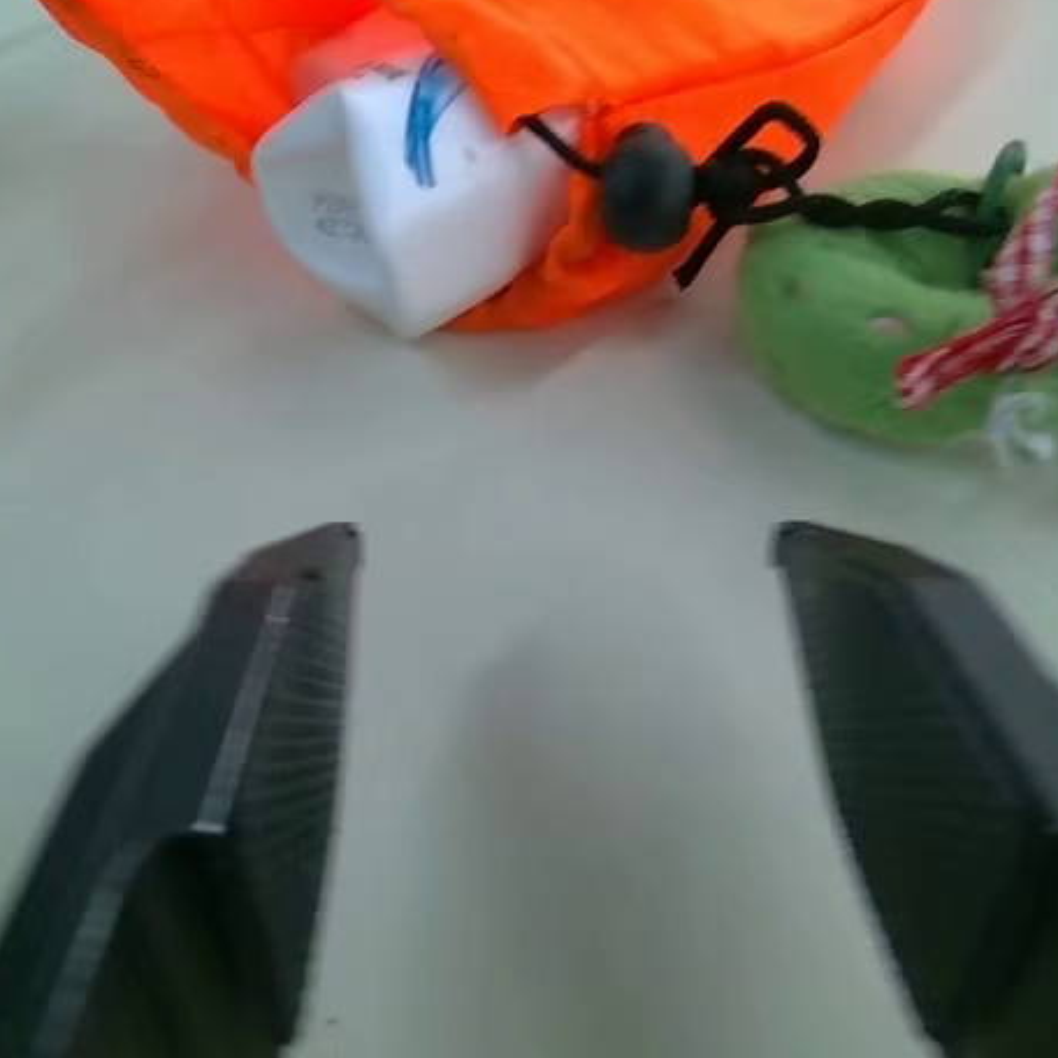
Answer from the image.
The real width of the white tube is roughly 1.8in.
The range from the camera to the white tube is 5.6in.
